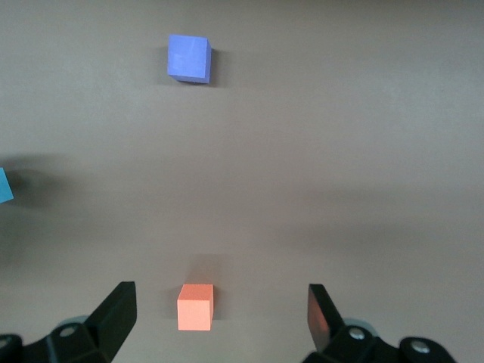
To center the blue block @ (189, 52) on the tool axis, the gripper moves 2.8 inches left and 9.0 inches up.
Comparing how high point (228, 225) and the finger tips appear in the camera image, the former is higher.
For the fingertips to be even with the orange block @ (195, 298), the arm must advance 14.3 inches.
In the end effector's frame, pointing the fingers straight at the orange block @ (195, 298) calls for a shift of 3.0 inches left and 7.9 inches down.
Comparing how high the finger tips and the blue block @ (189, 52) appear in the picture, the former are lower.
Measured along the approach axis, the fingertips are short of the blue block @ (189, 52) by 12.8 inches.
